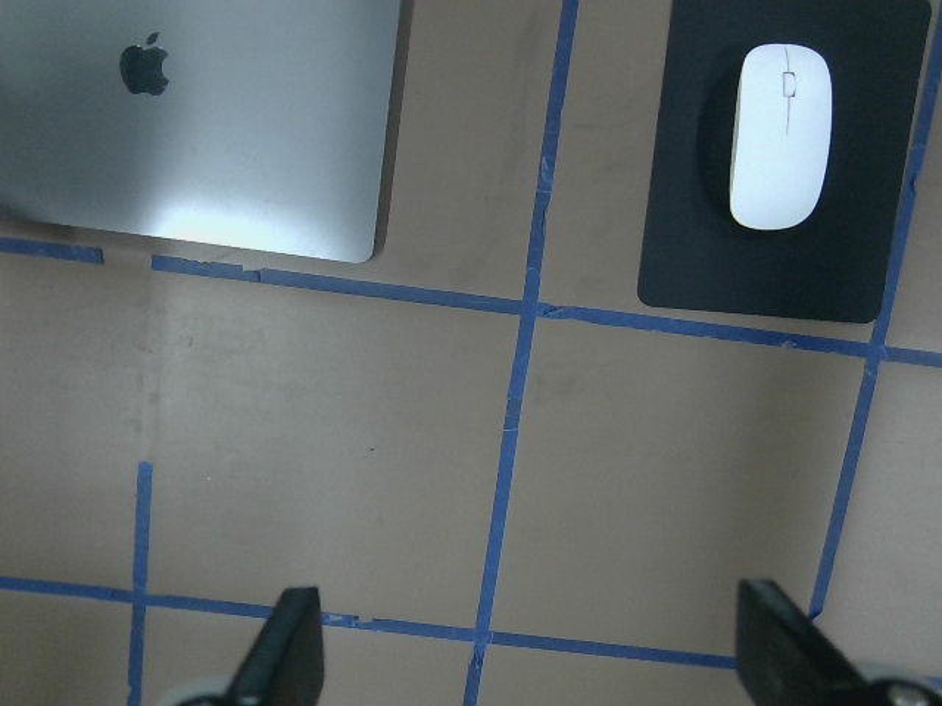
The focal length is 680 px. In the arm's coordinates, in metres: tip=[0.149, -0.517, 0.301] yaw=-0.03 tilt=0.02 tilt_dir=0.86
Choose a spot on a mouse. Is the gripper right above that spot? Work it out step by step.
Mouse: at (783, 102)
Going straight down, the gripper lands at: (488, 393)
Error right in the picture ≈ 0.184 m
Error up in the picture ≈ 0.180 m
Picture right, in the arm's axes = (cos(yaw), sin(yaw)) = (cos(-0.03), sin(-0.03)) = (1.000, -0.030)
Picture up, in the arm's axes = (-sin(yaw), cos(yaw)) = (0.030, 1.000)
Move = error right · picture right + error up · picture up = 0.184 · (1.000, -0.030) + 0.180 · (0.030, 1.000) = (0.189, 0.174) m
New position = tip + move = (0.149, -0.517) + (0.189, 0.174) = (0.338, -0.343) m
Distance to move = √(0.189² + 0.174²) = 0.257 m
Lined up (within 0.02 m)? 0.257 ≥ 0.02, so no
